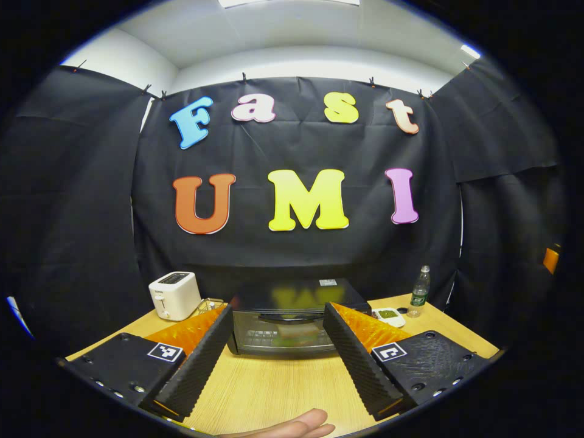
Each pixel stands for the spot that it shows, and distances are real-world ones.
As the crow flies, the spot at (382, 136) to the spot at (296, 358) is 102.8 centimetres.
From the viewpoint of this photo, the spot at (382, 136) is 78.3 centimetres away.
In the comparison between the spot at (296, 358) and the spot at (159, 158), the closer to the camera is the spot at (296, 358).
